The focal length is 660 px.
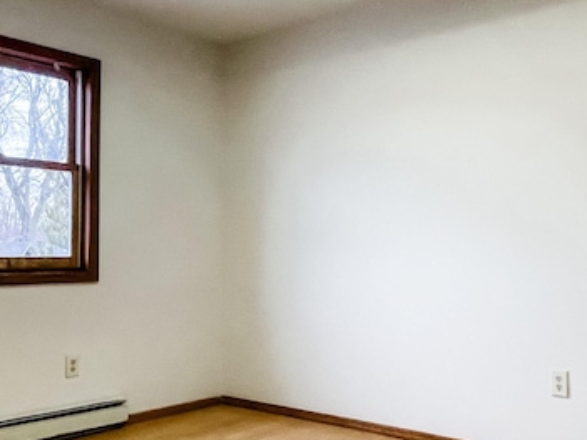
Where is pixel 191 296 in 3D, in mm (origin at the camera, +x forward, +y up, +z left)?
(4333, -500, 655)

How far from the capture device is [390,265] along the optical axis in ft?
12.0

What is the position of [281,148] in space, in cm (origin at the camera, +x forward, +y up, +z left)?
(425, 46, 7)

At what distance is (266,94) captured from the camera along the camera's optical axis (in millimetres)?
4360

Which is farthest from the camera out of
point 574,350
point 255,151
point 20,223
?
point 255,151

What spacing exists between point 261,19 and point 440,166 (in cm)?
150

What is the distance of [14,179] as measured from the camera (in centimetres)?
359

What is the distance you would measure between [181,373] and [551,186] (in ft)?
8.32

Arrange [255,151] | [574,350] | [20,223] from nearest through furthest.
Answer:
[574,350], [20,223], [255,151]

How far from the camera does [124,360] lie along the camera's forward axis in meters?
3.95

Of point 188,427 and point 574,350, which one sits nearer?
point 574,350

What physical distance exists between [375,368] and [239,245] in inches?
51.3

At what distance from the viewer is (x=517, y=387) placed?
10.2 feet

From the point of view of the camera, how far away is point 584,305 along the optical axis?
9.57 ft

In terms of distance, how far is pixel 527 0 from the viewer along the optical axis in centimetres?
317

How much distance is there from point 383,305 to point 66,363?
1.77m

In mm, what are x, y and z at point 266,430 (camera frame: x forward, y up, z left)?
(3753, -1198, 148)

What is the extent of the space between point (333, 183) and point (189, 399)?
1682mm

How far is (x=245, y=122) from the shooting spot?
14.7ft

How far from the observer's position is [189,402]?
4.29 m

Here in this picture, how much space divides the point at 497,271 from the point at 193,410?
2.19 meters

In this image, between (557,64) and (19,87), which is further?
(19,87)

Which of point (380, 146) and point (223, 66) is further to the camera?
point (223, 66)
